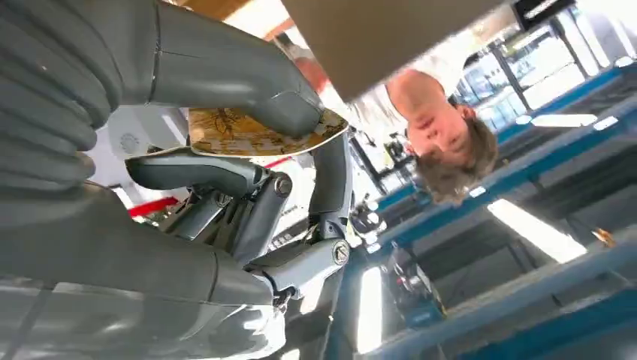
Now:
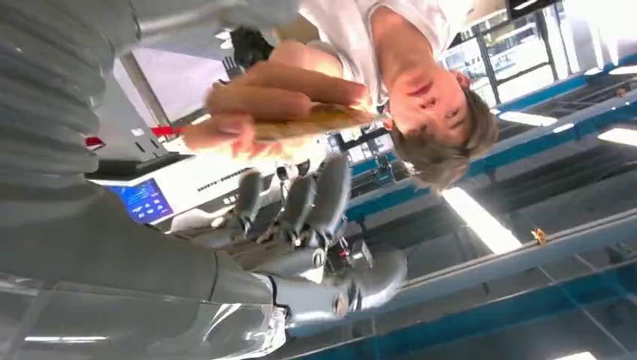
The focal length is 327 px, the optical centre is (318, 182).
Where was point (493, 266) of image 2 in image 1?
[559, 276]
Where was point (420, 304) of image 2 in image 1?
[488, 324]
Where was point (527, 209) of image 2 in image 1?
[585, 212]
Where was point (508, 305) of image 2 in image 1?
[586, 315]
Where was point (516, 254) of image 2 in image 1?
[582, 260]
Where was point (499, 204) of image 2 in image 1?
[552, 210]
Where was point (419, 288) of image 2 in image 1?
[482, 306]
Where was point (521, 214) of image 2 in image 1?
[579, 217]
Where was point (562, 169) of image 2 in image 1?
[613, 165]
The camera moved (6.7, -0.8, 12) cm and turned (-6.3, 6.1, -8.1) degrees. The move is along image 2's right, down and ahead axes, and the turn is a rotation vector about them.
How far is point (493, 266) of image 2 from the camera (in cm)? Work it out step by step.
In image 1: (559, 276)
Lens distortion: small
Without the rotation = (559, 276) rotated by (6.3, -6.1, 8.1) degrees = (492, 261)
Shift in y = 261 − 266 = -5 px, too small to triangulate
Depth ≈ 220.1 cm
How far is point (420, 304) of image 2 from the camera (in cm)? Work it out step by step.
In image 1: (488, 324)
Lens distortion: small
Without the rotation = (488, 324) rotated by (6.3, -6.1, 8.1) degrees = (423, 296)
Shift in y = 296 − 304 = -8 px, too small to triangulate
Depth ≈ 234.2 cm
